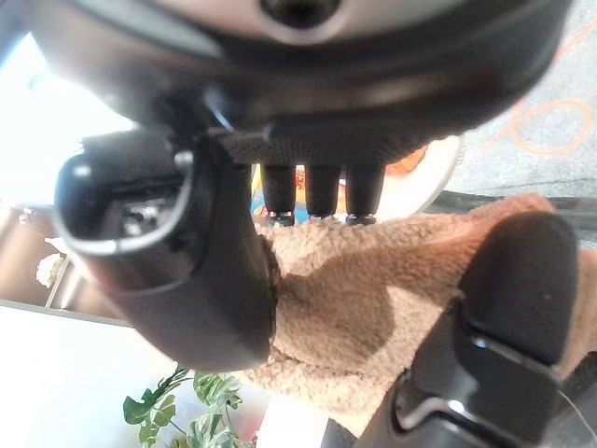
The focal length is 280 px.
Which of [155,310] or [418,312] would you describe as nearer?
[155,310]

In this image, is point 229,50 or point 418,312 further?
point 418,312

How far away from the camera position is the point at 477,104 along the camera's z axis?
5.2 centimetres

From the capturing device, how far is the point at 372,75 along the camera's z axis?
46 mm

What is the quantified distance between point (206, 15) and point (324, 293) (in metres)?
0.075

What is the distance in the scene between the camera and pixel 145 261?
0.053m

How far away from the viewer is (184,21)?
1.55 inches

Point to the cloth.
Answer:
(374, 289)

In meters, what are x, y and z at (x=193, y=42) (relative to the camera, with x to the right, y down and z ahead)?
(-0.015, -0.029, 0.041)

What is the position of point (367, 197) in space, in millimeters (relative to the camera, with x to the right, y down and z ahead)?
(29, -15, 114)

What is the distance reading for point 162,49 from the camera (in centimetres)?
4.2

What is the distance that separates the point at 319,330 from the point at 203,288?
0.045 meters

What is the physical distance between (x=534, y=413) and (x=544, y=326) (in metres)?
0.020

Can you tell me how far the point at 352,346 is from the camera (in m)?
0.092

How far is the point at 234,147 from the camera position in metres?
0.061

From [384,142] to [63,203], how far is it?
2.53 inches

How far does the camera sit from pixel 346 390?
0.323 feet
